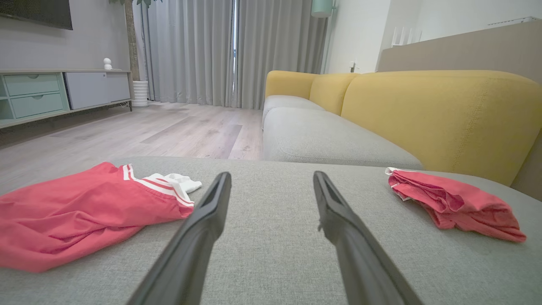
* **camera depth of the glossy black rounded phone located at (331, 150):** Not in view.
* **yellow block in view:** No.
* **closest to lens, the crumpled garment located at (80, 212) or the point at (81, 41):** The crumpled garment located at (80, 212).
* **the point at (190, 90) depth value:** 11.8 ft.
